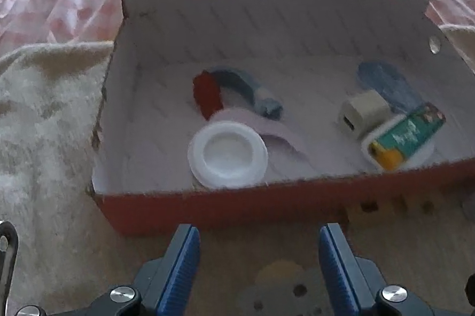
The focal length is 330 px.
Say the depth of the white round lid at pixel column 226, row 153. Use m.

Depth: 0.171 m.

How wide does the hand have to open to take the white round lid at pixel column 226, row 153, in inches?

It measures about 1.6 in.

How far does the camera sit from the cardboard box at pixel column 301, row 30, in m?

The depth is 0.279 m.

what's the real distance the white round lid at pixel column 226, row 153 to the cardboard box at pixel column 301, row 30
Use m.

About 0.162 m apart.

